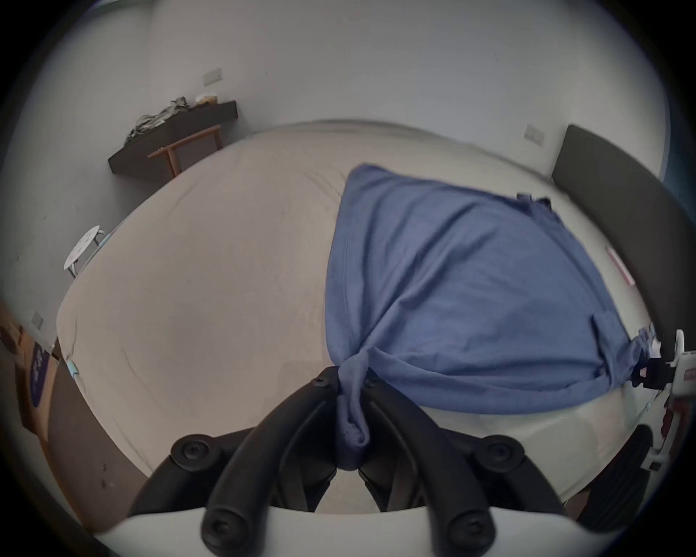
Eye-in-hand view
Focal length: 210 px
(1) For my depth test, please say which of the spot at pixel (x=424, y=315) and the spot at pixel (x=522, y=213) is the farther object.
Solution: spot at pixel (x=522, y=213)
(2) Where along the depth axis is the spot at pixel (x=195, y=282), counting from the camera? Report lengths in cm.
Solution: 22.1
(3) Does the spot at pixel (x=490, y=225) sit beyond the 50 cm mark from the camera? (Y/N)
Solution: N
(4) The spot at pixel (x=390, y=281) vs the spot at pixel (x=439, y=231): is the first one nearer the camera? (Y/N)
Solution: Y
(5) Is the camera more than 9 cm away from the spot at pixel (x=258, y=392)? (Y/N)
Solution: Y
